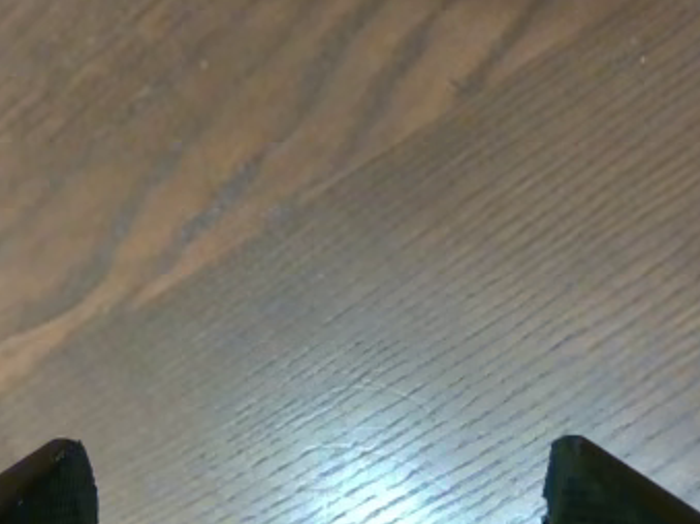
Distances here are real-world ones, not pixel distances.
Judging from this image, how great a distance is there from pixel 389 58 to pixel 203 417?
5.84 inches

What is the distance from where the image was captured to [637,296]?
229mm

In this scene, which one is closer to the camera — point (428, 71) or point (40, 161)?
point (428, 71)

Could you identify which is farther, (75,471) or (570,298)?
(570,298)

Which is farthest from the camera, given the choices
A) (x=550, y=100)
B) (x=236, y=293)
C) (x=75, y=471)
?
(x=236, y=293)

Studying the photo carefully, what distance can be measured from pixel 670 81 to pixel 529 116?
44 millimetres

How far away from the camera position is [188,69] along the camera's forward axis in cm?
23.5

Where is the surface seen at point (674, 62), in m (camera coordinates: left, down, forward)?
(-0.102, -0.063, 0.217)

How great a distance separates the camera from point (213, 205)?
24.1 centimetres

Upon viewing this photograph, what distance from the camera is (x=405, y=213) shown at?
234 millimetres

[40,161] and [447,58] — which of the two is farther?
[40,161]

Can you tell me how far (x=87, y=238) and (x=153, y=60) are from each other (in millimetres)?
71

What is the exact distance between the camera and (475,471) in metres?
0.244

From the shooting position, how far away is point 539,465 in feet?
0.790

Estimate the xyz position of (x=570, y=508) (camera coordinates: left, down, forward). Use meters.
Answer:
(-0.029, 0.032, 0.089)

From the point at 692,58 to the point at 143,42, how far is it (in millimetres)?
184

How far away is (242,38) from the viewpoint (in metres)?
0.231

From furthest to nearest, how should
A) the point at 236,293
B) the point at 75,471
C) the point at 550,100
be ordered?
1. the point at 236,293
2. the point at 550,100
3. the point at 75,471

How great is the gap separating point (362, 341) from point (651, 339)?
97mm

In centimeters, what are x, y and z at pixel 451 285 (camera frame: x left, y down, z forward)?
(-3.5, 0.8, 23.6)

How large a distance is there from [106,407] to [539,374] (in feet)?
0.537

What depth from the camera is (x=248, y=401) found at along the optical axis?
251mm

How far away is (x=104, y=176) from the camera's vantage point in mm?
245
